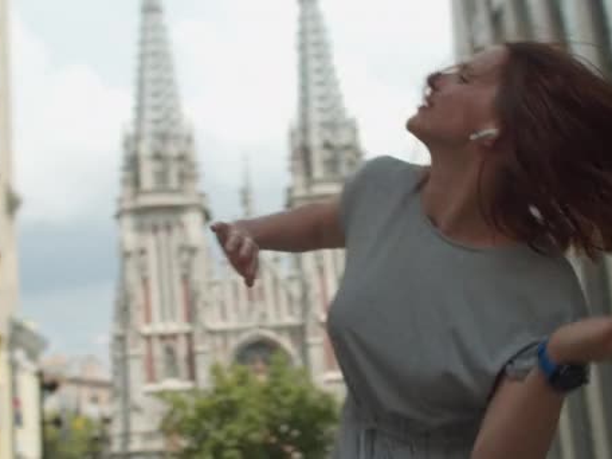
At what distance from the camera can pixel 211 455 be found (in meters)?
46.9

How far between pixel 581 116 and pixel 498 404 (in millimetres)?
545

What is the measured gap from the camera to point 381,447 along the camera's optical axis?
2.49 meters

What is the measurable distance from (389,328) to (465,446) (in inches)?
10.3

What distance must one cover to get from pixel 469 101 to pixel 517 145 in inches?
6.8

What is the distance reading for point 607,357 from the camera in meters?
2.18

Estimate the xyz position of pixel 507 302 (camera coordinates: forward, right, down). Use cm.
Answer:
(237, 37, 13)

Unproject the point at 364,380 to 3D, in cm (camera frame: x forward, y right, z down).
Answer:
(251, 11, 29)

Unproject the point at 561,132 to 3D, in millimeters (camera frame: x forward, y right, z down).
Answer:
(2349, 462, -176)

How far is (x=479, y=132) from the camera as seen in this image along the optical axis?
2464mm

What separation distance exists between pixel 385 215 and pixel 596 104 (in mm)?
506

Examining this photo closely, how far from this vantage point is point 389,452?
8.09 ft

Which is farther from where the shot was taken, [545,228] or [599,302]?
[599,302]

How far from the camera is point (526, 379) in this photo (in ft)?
7.36

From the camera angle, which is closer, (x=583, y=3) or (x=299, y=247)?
(x=299, y=247)

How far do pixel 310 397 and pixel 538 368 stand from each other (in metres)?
47.8

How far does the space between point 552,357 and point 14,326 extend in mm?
28278

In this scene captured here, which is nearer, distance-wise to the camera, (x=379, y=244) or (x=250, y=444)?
(x=379, y=244)

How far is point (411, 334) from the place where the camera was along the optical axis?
2.43m

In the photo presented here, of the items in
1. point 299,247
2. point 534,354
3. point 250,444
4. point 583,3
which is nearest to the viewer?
point 534,354

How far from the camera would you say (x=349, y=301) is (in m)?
2.52

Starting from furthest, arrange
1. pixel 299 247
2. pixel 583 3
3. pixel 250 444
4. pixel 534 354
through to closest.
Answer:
1. pixel 250 444
2. pixel 583 3
3. pixel 299 247
4. pixel 534 354

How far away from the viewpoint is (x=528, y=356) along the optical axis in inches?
90.1
